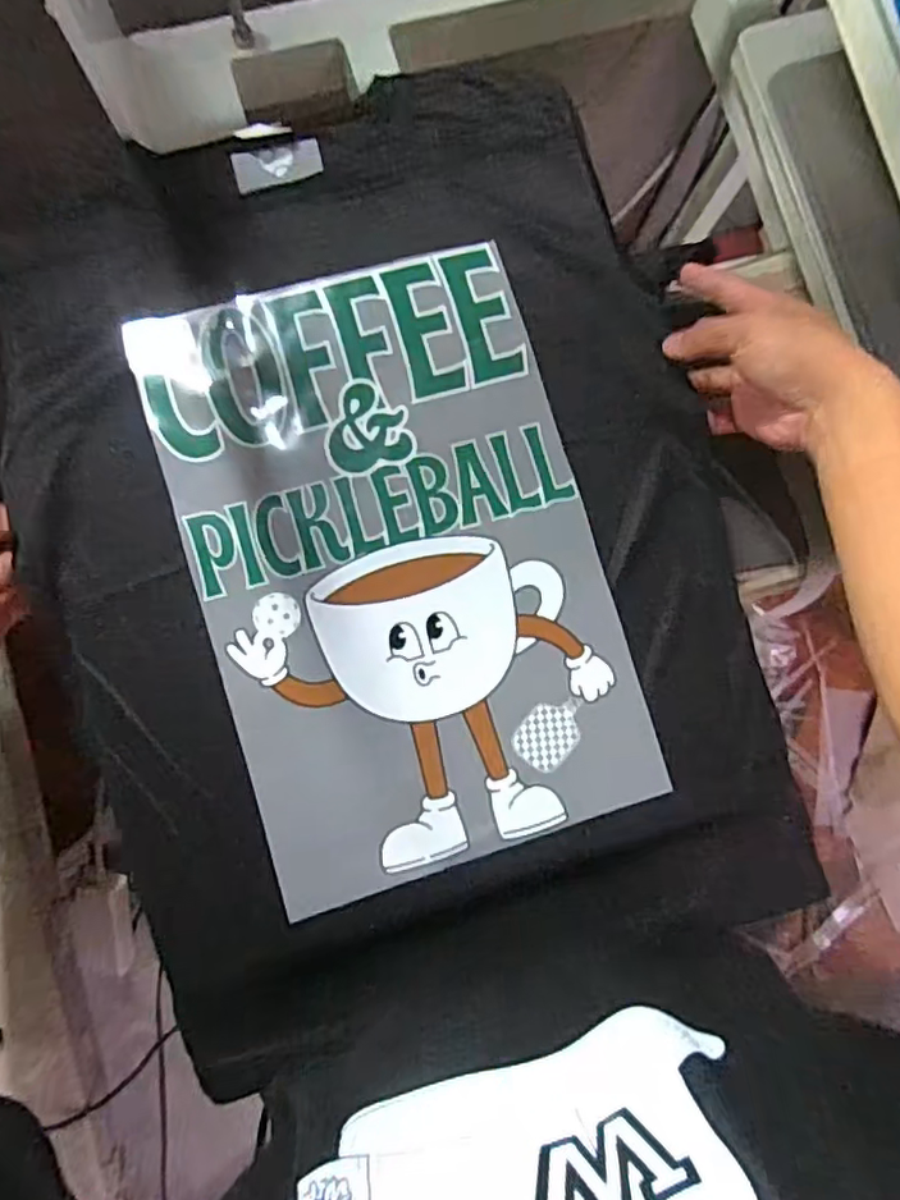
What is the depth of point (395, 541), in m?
0.458
